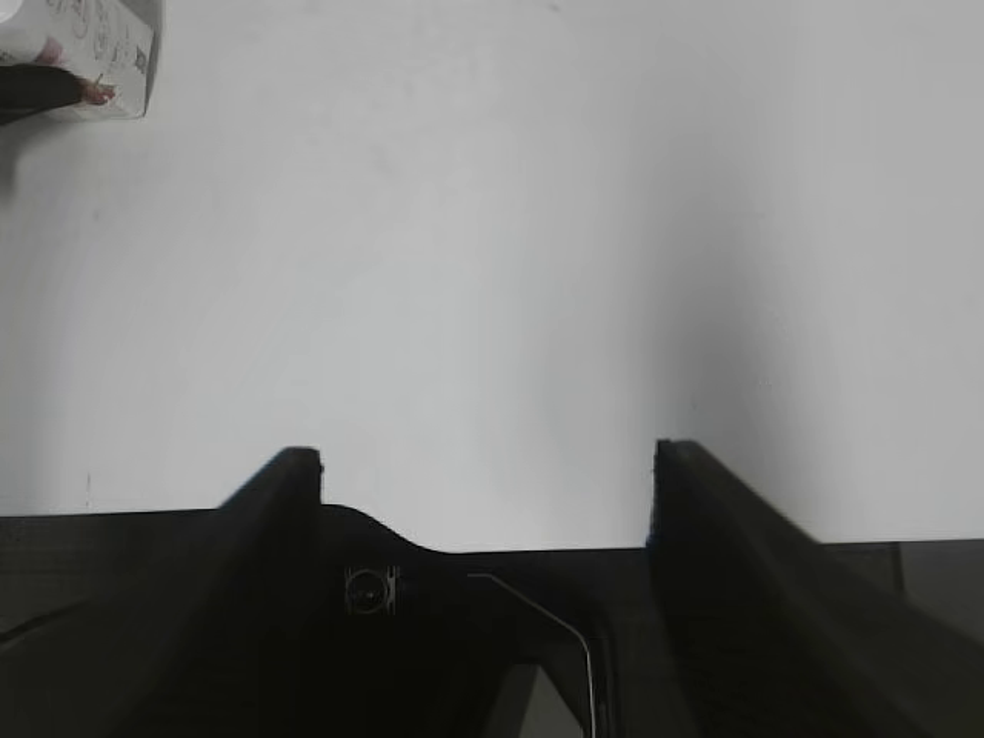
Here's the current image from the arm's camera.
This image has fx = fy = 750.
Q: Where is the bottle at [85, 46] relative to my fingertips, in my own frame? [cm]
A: left: 18 cm, up: 5 cm and forward: 29 cm
